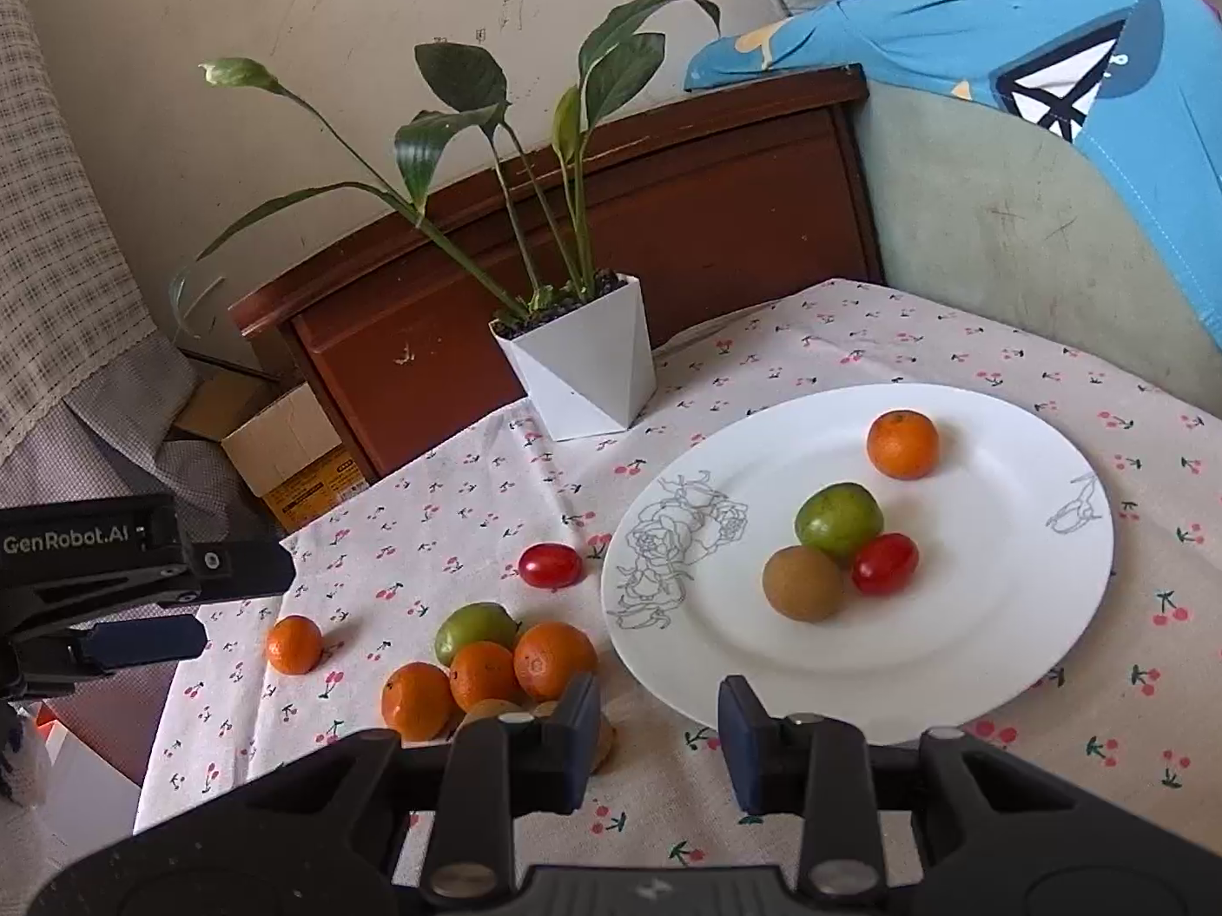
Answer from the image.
Tell me if the green fruit at x=842, y=516 is wider than 1.4 centimetres.
(A) No
(B) Yes
(B)
closest to cam between the green fruit at x=842, y=516 and the white angular pot?
(A) the white angular pot
(B) the green fruit
(B)
Quick one: depth of the red tomato at x=885, y=563?
(A) 21 centimetres
(B) 38 centimetres
(A)
